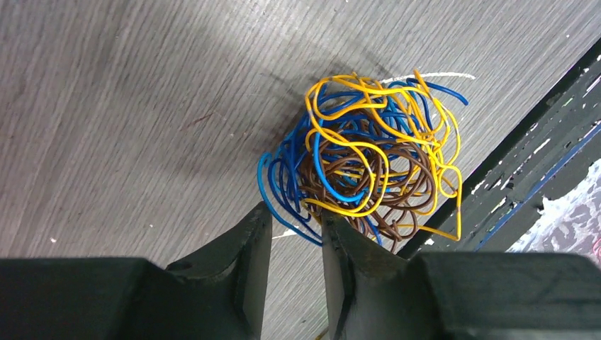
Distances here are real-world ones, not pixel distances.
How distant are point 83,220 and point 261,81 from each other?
113mm

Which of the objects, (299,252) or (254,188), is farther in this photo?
(299,252)

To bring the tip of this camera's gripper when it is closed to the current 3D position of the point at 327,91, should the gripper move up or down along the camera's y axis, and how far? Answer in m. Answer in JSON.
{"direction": "up", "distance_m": 0.058}

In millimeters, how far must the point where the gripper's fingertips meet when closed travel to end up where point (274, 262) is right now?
76

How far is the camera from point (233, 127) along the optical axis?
0.492ft

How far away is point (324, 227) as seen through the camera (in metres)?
0.112

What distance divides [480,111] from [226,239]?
17.9cm

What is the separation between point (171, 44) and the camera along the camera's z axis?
12.4 centimetres

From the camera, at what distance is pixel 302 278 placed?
0.228 meters

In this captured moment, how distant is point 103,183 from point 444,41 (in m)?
0.186

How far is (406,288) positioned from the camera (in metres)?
0.038

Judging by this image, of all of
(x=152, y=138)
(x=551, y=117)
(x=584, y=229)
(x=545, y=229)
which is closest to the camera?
(x=152, y=138)

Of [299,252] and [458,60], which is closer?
[458,60]

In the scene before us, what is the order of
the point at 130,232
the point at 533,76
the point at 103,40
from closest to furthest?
the point at 103,40 < the point at 130,232 < the point at 533,76

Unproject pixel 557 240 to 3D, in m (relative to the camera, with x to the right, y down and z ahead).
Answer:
(0.267, 0.071, 0.314)

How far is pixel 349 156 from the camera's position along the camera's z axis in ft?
0.439

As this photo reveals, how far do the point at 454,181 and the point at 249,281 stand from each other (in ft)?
0.630

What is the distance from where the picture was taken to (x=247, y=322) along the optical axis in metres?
0.079

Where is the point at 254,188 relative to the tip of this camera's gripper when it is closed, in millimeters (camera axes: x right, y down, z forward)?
(-23, -8, 24)

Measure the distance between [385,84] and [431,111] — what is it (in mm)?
40

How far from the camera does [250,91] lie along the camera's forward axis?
0.143 meters

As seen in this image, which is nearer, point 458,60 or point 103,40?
point 103,40

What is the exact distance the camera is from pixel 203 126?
146mm

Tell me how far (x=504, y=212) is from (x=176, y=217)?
262 mm

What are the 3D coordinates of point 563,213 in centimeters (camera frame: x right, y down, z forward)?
(25.0, 4.0, 28.8)

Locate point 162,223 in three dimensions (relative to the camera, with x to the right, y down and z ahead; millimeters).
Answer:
(-75, 28, 167)

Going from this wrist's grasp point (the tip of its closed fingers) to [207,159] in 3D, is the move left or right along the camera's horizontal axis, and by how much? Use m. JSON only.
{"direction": "left", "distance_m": 0.045}
